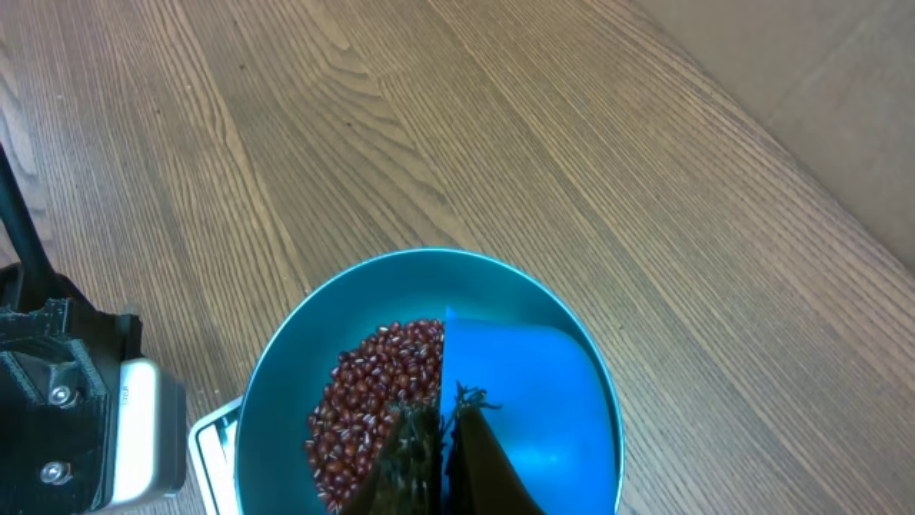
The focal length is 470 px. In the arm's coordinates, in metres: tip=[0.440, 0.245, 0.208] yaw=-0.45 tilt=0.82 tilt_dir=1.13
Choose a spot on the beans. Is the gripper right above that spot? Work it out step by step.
Beans: pixel (372, 394)
Spot straight below the gripper: (457, 440)
Offset right in the image ≈ -0.046 m
Offset up in the image ≈ 0.022 m
Image right, in the arm's axes = (cos(yaw), sin(yaw)) = (cos(-0.45), sin(-0.45)) = (0.900, -0.435)
Image up, in the arm's axes = (-sin(yaw), cos(yaw)) = (0.435, 0.900)
Move = offset right × image right + offset up × image up = -0.046 × (0.900, -0.435) + 0.022 × (0.435, 0.900) = (-0.032, 0.040) m
Goal = tip + move = (0.440, 0.245) + (-0.032, 0.040) = (0.408, 0.285) m
Distance to move = √((-0.032)² + 0.040²) = 0.051 m
Lined up (within 0.02 m)? 0.051 ≥ 0.02, so no
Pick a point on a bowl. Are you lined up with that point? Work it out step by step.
Bowl: pixel (279, 408)
Spot straight below the gripper: (457, 440)
Offset right in the image ≈ -0.087 m
Offset up in the image ≈ 0.013 m
Image right, in the arm's axes = (cos(yaw), sin(yaw)) = (cos(-0.45), sin(-0.45)) = (0.900, -0.435)
Image up, in the arm's axes = (-sin(yaw), cos(yaw)) = (0.435, 0.900)
Move = offset right × image right + offset up × image up = -0.087 × (0.900, -0.435) + 0.013 × (0.435, 0.900) = (-0.073, 0.050) m
Goal = tip + move = (0.440, 0.245) + (-0.073, 0.050) = (0.367, 0.295) m
Distance to move = √((-0.073)² + 0.050²) = 0.088 m
Lined up (within 0.02 m)? 0.088 ≥ 0.02, so no
